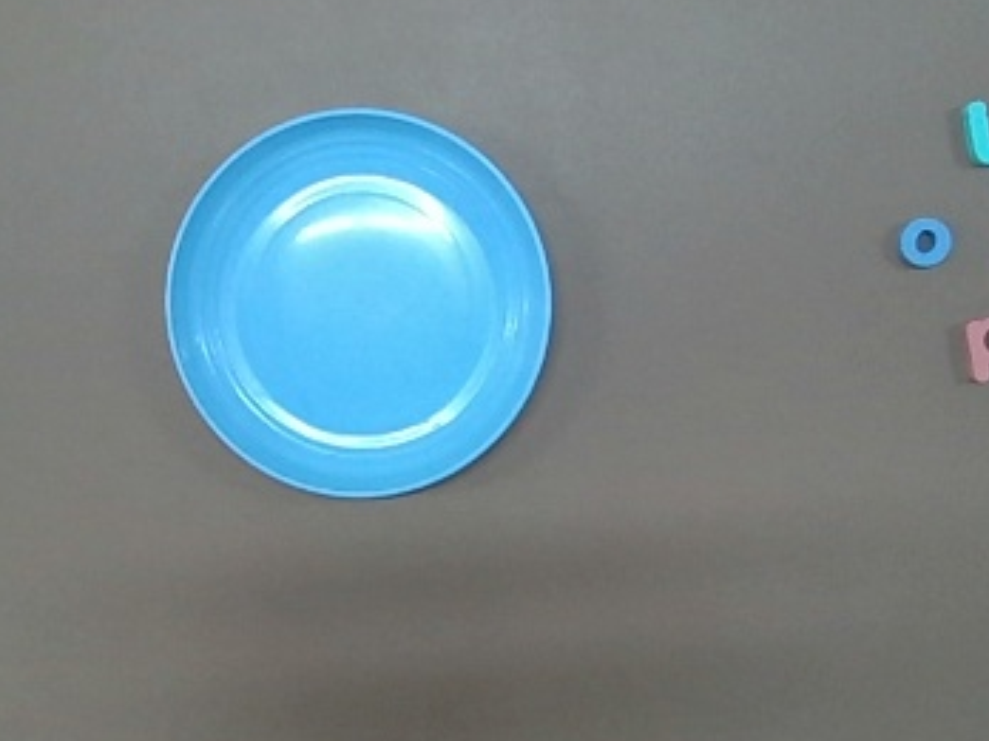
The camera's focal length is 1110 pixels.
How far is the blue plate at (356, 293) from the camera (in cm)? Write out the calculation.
Physical size ~ 19.7 cm
Edge pixels: (359, 109), (359, 495)
Size in the image = 495 - 109 = 386 px
Distance = focal length * physical size / size in the image = 1110 * 19.7 / 386 = 56.7 cm
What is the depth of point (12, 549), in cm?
61.1
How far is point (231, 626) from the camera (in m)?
0.608
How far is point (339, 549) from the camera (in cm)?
59.9
